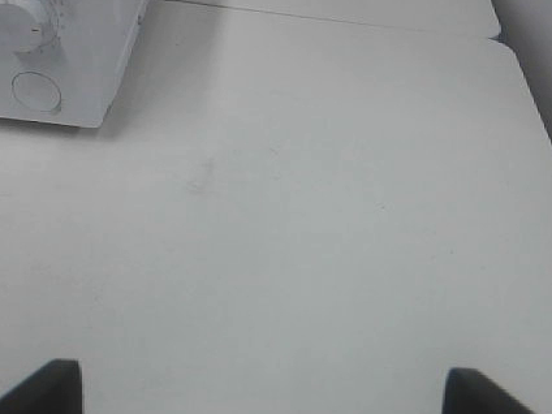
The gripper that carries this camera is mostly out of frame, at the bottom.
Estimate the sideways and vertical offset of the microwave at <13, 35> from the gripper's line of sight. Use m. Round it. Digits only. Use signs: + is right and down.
[-0.16, -0.04]
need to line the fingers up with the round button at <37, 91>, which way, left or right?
left
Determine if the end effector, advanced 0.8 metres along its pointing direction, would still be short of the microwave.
no
